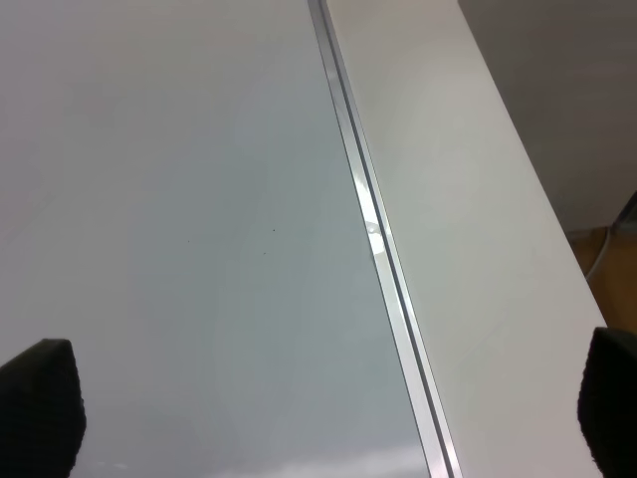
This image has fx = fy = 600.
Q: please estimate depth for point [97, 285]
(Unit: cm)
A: About 38.4 centimeters.
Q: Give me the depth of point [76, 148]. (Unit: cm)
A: Close to 45.6 centimeters.
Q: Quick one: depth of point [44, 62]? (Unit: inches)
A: Depth: 20.4 inches.
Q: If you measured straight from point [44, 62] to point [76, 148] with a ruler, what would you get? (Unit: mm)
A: Just about 115 millimeters.
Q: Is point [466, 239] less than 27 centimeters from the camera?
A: no
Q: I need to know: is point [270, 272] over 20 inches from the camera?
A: no
